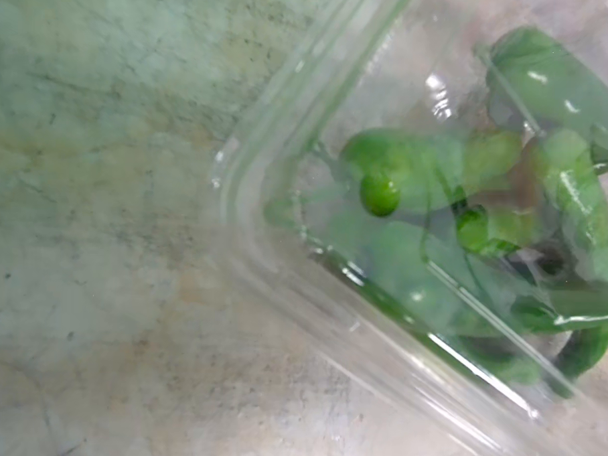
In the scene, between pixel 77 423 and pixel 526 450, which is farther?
pixel 526 450

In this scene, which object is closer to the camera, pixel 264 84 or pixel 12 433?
pixel 12 433

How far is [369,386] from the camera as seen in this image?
0.500 feet

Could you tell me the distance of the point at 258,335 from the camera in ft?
0.47

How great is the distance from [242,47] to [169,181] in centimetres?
4.5

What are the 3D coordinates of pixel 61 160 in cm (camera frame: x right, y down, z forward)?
(-6.3, -1.6, 13.3)

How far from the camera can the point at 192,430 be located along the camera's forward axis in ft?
0.45

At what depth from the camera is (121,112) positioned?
0.453 ft

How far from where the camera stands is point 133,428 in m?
0.13

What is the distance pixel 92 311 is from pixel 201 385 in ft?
0.12

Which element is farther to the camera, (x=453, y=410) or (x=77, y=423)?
(x=453, y=410)

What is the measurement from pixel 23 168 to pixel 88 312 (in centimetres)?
3.8

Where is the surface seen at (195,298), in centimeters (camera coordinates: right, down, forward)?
(-3.1, 2.0, 14.0)

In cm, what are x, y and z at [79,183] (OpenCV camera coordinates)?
(-5.9, -1.1, 13.4)

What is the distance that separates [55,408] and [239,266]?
0.06 meters

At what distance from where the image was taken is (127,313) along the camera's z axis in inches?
5.31

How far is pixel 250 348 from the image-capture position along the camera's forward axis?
5.63 inches

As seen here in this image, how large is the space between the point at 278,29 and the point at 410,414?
13.2cm

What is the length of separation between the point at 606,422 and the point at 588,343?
0.08m

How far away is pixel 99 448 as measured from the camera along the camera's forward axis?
0.13 metres

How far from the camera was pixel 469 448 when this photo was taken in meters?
0.16
